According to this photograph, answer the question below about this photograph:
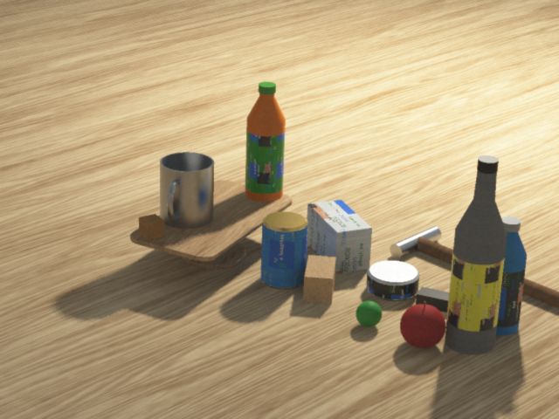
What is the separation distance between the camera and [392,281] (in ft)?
7.270

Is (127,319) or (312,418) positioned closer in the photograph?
(312,418)

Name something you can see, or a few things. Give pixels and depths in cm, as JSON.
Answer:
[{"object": "mug", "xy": [186, 189], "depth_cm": 225.5}, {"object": "bottle", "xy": [477, 268], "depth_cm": 202.0}]

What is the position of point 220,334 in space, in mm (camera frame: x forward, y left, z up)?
(2108, 90, -191)

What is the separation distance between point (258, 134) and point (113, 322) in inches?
17.04

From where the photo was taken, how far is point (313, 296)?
7.244 ft

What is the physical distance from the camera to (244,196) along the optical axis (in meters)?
2.415

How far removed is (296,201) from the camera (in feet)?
8.499

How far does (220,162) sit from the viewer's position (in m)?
2.755

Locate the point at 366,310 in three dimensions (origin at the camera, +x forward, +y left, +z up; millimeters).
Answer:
(2124, -133, -155)

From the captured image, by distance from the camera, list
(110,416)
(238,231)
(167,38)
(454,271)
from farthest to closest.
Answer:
1. (167,38)
2. (238,231)
3. (454,271)
4. (110,416)

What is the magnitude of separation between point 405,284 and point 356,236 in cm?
13.2

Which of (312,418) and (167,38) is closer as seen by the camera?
(312,418)

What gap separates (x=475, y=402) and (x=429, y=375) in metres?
0.092

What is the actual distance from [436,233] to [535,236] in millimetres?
193

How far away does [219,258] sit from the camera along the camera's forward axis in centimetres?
233.3

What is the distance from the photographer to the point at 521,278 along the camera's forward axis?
210.7cm

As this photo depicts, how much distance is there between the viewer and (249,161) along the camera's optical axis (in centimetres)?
238.2
